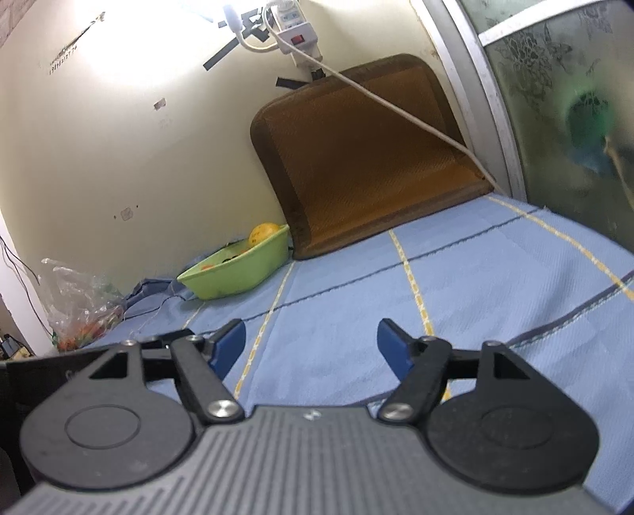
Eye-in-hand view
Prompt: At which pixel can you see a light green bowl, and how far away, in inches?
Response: (237, 277), 16 inches

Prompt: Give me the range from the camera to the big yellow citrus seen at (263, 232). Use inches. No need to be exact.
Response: 19 inches

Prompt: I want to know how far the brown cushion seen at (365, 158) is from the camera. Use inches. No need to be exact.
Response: 18 inches

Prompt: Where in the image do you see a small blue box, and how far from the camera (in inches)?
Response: I don't see the small blue box anywhere in the frame.

